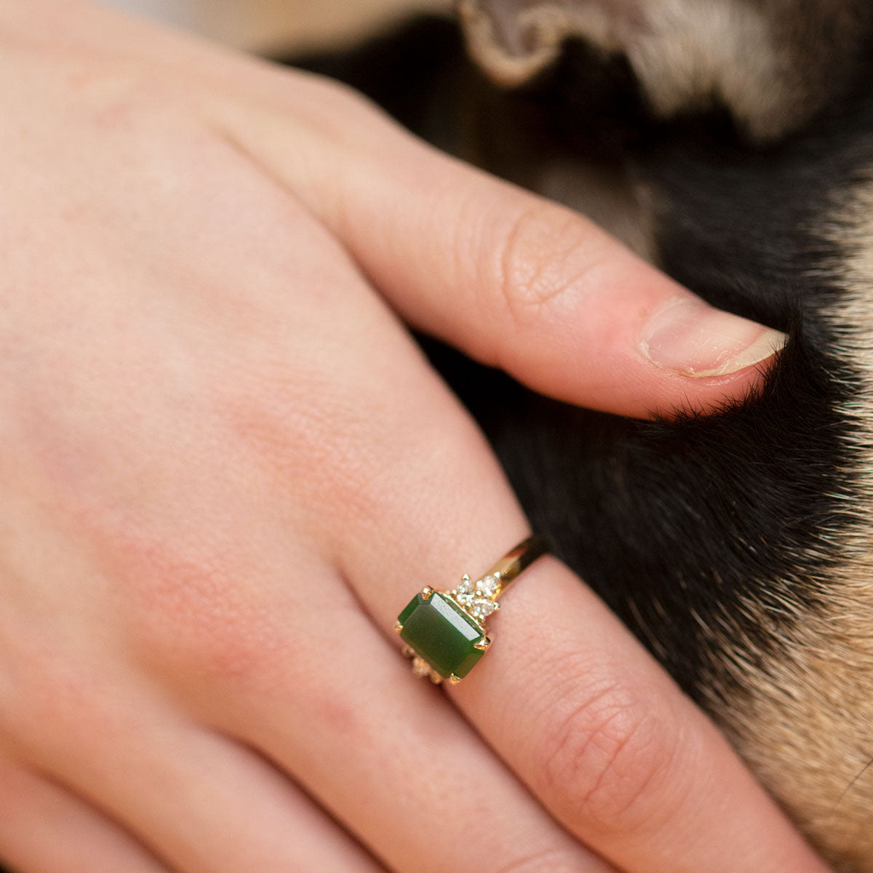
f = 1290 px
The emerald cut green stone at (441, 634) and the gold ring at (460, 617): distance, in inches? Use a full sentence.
A string stretched from the emerald cut green stone at (441, 634) to the gold ring at (460, 617) would measure 0.1 in.
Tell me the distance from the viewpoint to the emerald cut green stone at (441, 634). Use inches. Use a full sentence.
Along the camera's viewing axis, the emerald cut green stone at (441, 634) is 5.1 in out.
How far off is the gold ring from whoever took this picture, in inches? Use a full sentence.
The z-distance from the camera to the gold ring is 5.1 in.
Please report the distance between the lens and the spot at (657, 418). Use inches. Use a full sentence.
In this image, the depth of the spot at (657, 418) is roughly 5.2 in.
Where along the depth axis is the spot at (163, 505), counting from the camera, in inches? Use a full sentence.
The camera sees the spot at (163, 505) at a depth of 5.4 in.
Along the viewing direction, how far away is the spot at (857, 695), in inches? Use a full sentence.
The distance between the lens and the spot at (857, 695) is 5.0 in.
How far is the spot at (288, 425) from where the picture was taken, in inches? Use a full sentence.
Measured from the camera, the spot at (288, 425) is 5.5 in away.
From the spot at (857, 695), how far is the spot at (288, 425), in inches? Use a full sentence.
The distance separating the spot at (857, 695) and the spot at (288, 425) is roughly 2.5 in.
